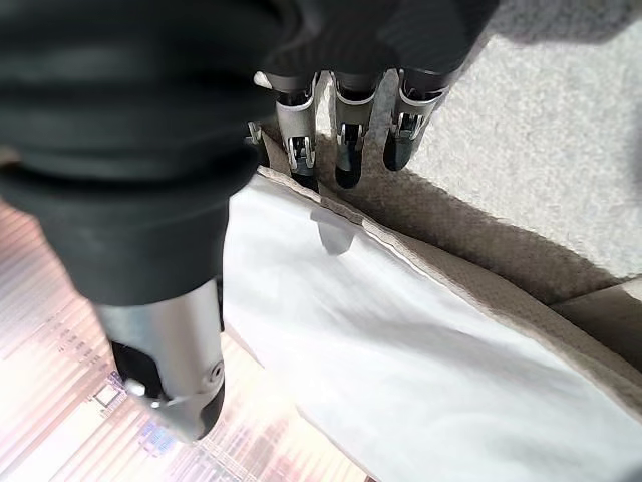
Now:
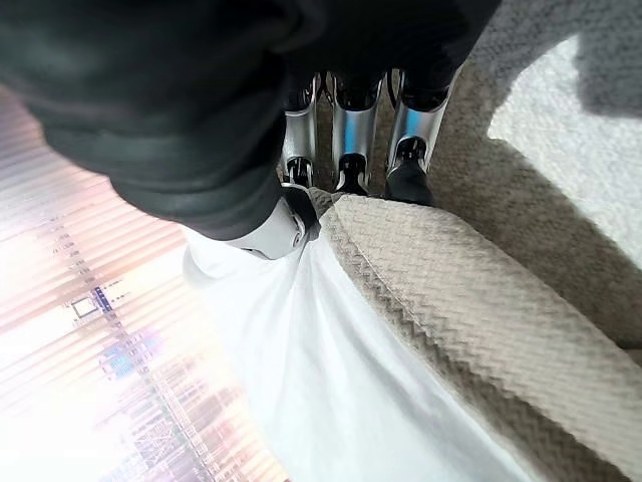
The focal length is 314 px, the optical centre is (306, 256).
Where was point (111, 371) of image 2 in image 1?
[154, 447]
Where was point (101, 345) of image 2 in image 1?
[136, 426]
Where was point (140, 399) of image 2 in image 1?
[191, 465]
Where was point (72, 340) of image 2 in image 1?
[106, 431]
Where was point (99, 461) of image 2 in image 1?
out of view
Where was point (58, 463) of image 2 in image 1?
out of view
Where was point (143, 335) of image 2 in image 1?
hidden
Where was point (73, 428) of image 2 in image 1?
out of view
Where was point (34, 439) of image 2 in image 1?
out of view
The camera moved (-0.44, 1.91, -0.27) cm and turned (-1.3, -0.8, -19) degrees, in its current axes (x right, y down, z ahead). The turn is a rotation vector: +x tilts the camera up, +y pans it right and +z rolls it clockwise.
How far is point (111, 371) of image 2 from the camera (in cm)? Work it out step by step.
Match in image 1: (154, 447)
Lens distortion: small
Corrected for the turn = (154, 447) rotated by (1.3, 0.8, 19) degrees = (109, 378)
Shift in y = 378 - 371 = 7 px, too small to triangulate
Depth by eye ≈ 80.9 cm
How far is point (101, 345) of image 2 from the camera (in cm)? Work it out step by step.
Match in image 1: (136, 426)
Lens distortion: small
Corrected for the turn = (136, 426) rotated by (1.3, 0.8, 19) degrees = (99, 353)
Shift in y = 353 - 345 = 8 px, too small to triangulate
Depth by eye ≈ 81.7 cm
